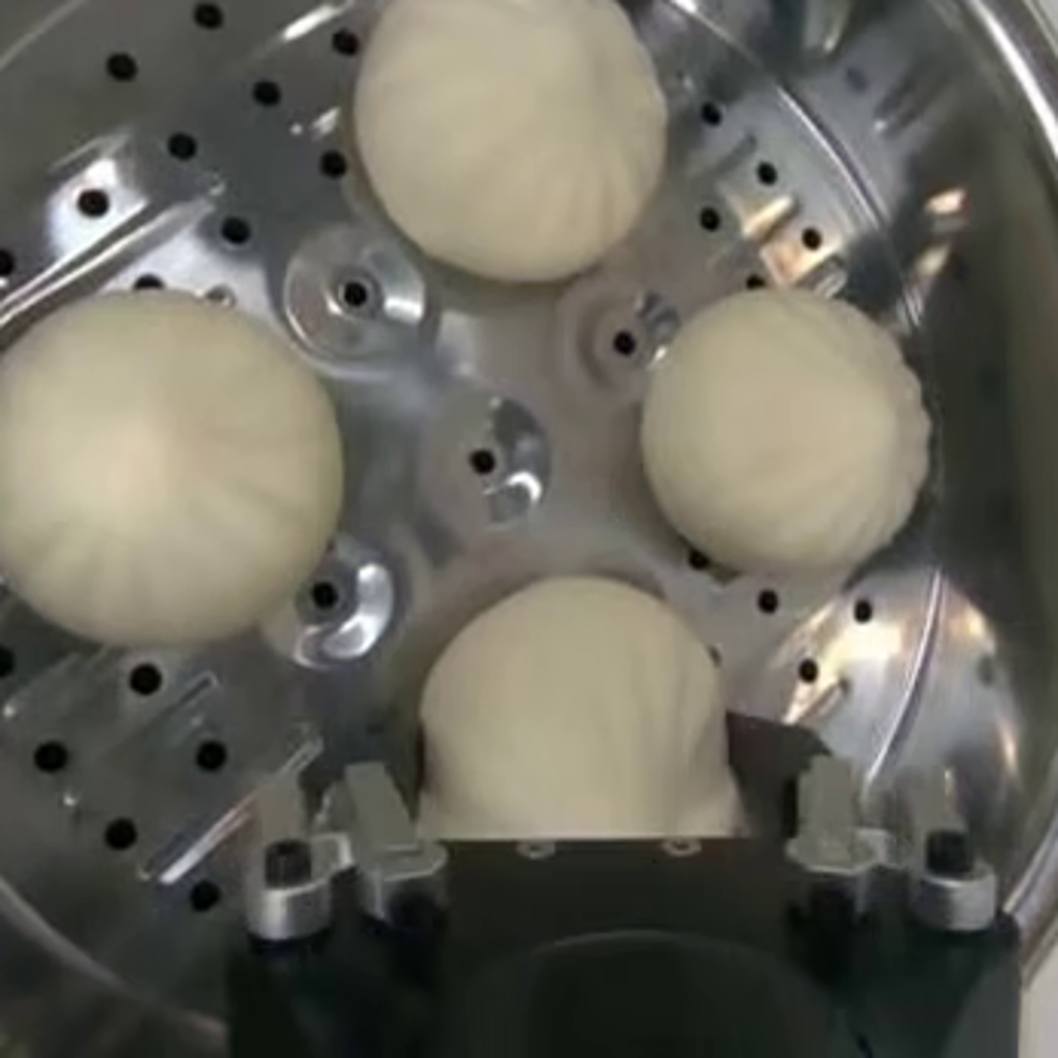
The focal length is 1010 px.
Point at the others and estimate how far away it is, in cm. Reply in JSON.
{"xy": [153, 464], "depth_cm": 18.9}
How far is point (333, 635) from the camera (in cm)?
24.1
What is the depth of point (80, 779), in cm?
22.0
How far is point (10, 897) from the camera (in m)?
0.20
